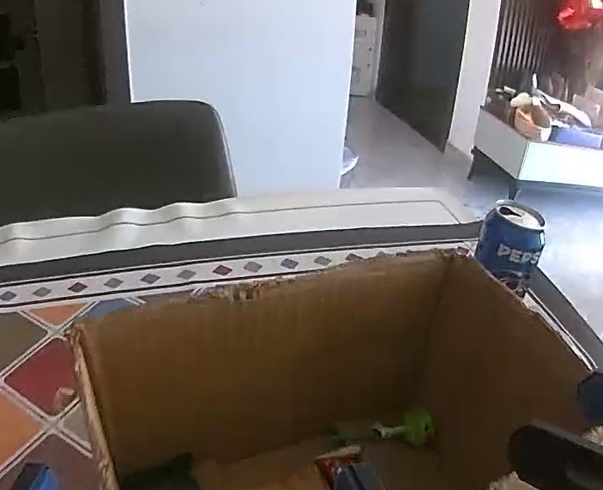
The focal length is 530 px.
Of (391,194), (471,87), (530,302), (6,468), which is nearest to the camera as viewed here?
(6,468)

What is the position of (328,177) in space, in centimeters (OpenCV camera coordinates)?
(8.4, -20.7, 160.3)

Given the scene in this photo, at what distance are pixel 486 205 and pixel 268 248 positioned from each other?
2090mm

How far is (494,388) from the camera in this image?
0.990 feet

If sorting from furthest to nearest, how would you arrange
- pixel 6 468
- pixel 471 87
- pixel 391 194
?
pixel 471 87 > pixel 391 194 > pixel 6 468

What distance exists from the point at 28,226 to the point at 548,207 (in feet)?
8.373

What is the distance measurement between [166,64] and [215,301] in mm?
1148

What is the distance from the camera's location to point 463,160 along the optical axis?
2.746 metres

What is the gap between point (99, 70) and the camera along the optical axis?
1245 mm

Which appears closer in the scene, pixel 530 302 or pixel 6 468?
pixel 6 468

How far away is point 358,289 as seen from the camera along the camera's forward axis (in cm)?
29.4

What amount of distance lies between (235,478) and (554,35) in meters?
2.747

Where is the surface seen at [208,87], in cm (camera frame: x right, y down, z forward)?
(-22.8, -41.7, 132.5)

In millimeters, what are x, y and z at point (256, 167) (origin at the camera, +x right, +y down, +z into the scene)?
(-125, -222, 1502)

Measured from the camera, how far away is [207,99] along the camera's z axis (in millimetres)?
1340

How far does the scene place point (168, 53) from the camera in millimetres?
1239

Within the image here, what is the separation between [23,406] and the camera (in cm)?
35.1

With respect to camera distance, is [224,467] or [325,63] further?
[325,63]

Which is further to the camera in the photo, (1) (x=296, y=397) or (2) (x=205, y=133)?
(2) (x=205, y=133)

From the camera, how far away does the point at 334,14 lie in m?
1.327

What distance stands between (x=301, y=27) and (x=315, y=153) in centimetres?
38.1

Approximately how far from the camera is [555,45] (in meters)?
2.375

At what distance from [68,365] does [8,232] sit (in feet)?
0.813
